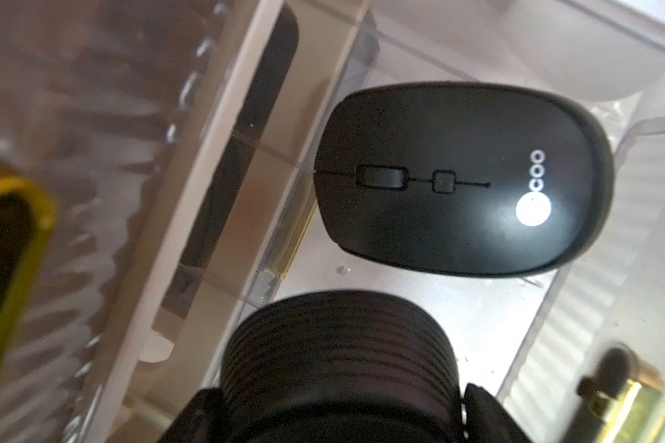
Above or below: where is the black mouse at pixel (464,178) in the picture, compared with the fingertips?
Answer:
above
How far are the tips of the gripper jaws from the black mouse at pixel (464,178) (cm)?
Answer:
7.2
